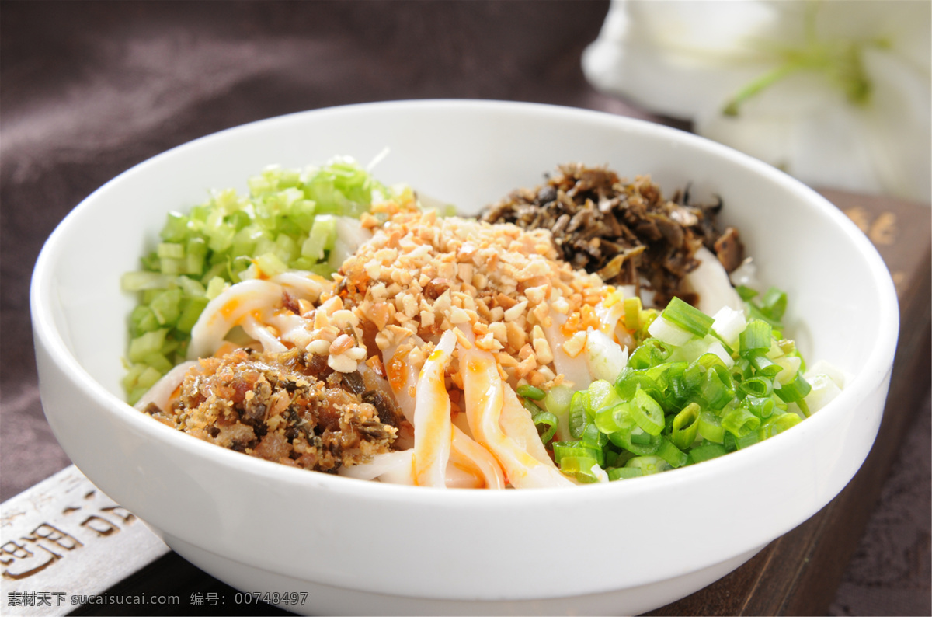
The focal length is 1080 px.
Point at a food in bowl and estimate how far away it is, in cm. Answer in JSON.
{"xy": [460, 332], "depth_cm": 21.4}
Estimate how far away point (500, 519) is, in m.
0.17
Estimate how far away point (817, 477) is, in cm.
18.4
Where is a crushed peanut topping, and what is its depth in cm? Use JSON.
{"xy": [470, 289], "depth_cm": 22.6}
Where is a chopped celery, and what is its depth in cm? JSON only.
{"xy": [238, 252], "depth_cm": 25.9}
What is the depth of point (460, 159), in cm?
31.2
